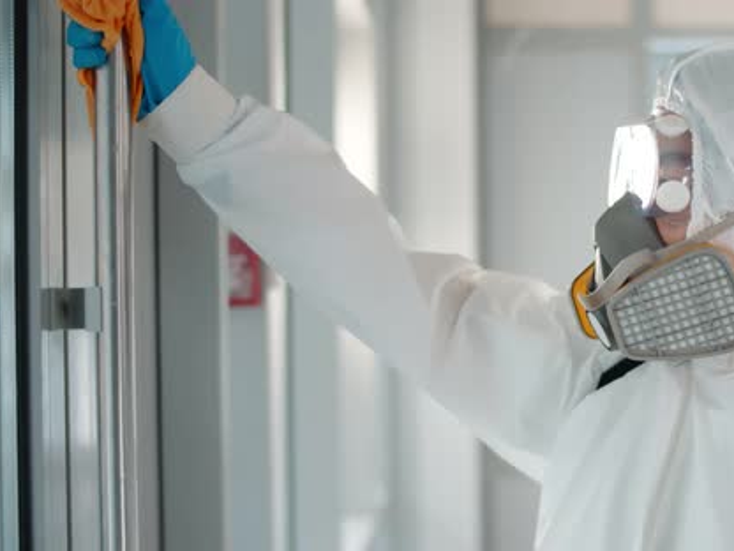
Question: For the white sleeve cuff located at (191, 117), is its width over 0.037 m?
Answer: yep

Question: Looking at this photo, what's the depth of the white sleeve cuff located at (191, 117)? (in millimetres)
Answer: 1667 mm

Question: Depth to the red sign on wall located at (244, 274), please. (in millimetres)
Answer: 2340 mm

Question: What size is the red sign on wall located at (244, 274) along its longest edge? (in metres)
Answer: 0.119 m

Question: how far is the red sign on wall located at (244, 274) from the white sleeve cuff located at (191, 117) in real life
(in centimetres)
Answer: 70.0 cm

